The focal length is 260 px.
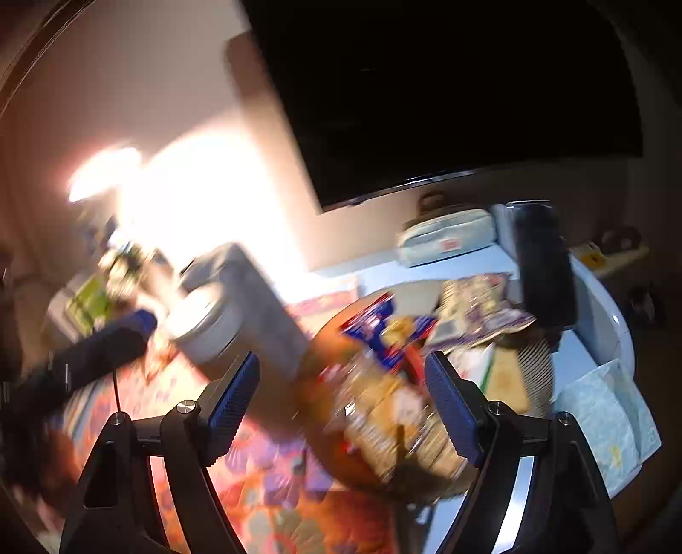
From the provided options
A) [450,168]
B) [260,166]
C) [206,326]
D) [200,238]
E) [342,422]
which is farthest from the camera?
[200,238]

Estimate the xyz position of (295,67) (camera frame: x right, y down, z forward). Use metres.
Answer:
(-0.066, -0.324, 0.287)

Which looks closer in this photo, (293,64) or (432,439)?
(432,439)

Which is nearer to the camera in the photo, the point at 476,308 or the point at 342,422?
the point at 342,422

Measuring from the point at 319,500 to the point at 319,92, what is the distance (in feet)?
1.71

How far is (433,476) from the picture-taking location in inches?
6.45

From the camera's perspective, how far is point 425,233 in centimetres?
45.9

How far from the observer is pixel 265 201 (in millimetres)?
520

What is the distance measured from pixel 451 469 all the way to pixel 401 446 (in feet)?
0.16

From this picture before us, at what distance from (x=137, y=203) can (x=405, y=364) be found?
26.48 inches

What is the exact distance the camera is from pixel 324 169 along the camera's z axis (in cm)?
38.5

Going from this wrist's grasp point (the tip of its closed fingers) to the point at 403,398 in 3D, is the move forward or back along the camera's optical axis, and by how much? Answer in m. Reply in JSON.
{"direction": "forward", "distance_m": 0.077}

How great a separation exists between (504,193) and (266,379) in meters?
0.59

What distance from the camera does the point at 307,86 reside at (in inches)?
12.06

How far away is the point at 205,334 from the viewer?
0.589 ft

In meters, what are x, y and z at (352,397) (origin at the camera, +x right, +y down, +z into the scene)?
(0.012, 0.098, 0.214)

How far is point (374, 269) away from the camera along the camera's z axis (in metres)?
0.53

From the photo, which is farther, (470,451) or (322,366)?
(322,366)

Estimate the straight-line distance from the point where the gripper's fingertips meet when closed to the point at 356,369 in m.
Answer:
0.11

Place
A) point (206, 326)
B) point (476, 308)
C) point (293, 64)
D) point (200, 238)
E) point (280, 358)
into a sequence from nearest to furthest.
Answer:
point (206, 326)
point (476, 308)
point (280, 358)
point (293, 64)
point (200, 238)

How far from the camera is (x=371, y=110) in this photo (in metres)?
0.33

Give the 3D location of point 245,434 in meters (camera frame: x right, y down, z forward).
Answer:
(-0.127, 0.203, 0.298)

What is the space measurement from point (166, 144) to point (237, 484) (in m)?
0.63

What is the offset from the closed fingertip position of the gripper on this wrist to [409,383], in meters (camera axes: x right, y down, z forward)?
(0.061, 0.051, 0.087)

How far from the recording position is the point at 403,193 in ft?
1.65

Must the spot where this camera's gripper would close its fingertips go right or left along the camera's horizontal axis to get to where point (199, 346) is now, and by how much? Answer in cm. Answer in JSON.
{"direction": "left", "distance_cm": 11.2}

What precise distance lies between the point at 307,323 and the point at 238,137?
388mm
